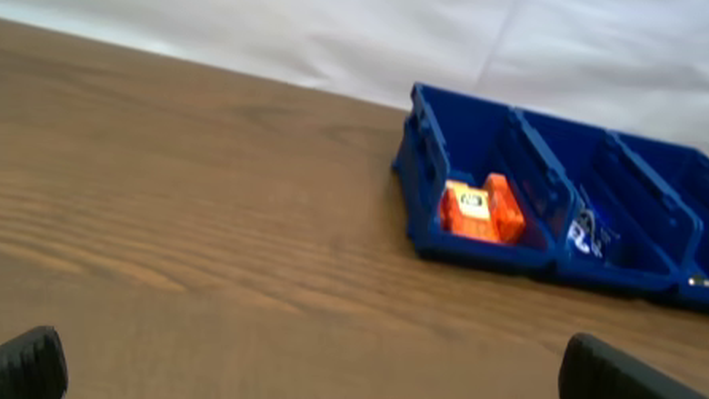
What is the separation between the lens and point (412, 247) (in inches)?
16.28

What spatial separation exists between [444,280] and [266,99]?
28.2 cm

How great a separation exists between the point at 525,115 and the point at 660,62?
0.225 metres

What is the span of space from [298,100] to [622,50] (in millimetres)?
362

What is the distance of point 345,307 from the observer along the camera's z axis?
1.116ft

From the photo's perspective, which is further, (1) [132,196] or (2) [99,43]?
(2) [99,43]

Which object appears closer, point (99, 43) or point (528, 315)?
point (528, 315)

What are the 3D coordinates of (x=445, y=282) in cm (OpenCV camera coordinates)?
(6.6, 6.0, 39.0)

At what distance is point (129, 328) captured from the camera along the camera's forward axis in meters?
0.279

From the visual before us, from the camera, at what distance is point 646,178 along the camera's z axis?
44.5 centimetres

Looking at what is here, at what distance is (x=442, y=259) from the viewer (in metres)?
0.409

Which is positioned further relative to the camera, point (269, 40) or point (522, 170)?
point (269, 40)

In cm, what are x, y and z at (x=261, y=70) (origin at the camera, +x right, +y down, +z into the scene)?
(-10.8, -14.9, 58.3)

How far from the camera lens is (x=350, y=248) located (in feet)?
1.278

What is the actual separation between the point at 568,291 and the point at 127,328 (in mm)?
325

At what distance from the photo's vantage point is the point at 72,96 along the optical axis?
0.451m

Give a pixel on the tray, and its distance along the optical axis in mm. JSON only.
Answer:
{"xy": [433, 164], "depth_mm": 398}

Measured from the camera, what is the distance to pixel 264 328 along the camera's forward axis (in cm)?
30.8
